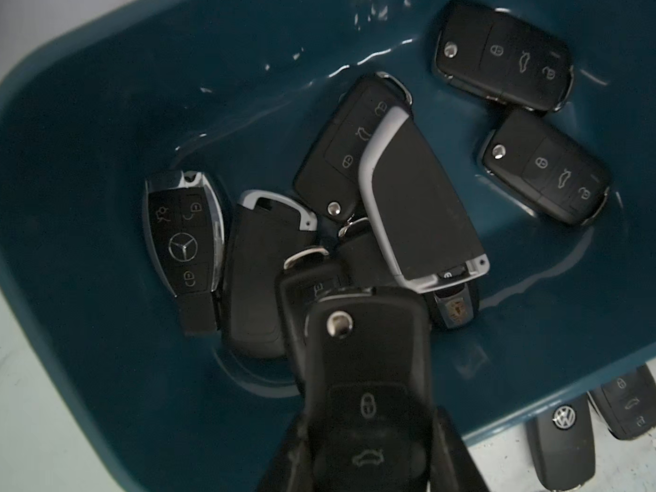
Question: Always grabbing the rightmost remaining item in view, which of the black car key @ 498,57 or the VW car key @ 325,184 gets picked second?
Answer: the VW car key

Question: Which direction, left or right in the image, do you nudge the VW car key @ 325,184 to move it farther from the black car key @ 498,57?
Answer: left

